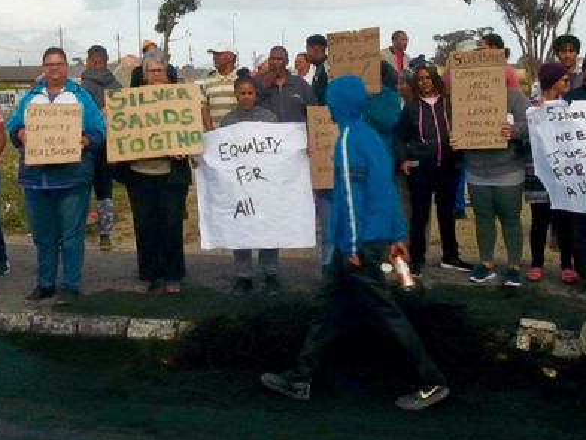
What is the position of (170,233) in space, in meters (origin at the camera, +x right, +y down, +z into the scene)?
(-1.08, 0.12, 7.99)

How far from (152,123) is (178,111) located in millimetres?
239

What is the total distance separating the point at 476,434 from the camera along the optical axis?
16.8 ft

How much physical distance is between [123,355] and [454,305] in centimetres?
259

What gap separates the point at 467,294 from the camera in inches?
305

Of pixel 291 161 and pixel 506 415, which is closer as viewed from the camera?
pixel 506 415

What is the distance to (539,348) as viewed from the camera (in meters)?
6.67

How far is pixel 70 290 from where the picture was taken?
7836 millimetres

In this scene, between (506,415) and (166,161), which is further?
(166,161)

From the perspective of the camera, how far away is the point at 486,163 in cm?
798

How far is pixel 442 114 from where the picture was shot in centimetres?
823

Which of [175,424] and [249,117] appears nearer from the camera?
[175,424]

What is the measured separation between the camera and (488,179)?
26.2 ft

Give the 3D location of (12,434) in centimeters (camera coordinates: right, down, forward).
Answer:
(-158, 120, 518)

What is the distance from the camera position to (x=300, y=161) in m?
7.82

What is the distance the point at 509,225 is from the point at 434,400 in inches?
113

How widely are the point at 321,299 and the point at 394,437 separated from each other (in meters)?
1.04

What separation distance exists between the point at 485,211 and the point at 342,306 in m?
2.72

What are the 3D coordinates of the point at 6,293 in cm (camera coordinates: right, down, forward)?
(-260, 66, 825)

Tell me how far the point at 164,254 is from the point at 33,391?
7.66 ft

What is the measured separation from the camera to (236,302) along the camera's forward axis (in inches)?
302
